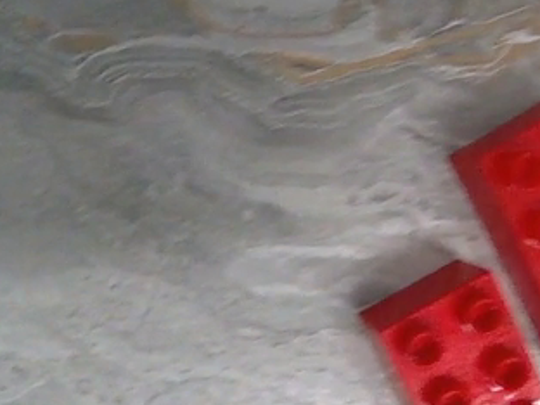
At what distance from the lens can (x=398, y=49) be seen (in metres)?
0.174

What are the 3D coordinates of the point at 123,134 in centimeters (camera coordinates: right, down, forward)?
(-3.6, -1.7, 16.6)

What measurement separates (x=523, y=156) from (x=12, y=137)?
121 millimetres

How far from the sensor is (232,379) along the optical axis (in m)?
0.174

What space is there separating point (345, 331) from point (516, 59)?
84mm

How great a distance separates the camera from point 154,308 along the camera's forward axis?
0.559 feet

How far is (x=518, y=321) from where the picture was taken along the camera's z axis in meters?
0.183

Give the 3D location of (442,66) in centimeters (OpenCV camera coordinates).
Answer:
(4.4, -3.5, 17.6)

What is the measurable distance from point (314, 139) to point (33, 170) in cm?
6.9

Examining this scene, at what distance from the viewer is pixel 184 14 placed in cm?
16.7

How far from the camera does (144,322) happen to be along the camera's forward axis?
170mm

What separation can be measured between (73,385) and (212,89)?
0.082 meters

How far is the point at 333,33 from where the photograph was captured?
0.564ft

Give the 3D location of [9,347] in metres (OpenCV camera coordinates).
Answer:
(-0.065, 0.036, 0.166)

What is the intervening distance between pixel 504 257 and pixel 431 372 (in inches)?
1.52

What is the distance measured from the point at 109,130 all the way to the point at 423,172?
8.0 centimetres

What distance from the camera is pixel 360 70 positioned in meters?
0.174

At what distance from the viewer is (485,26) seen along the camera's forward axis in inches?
6.98
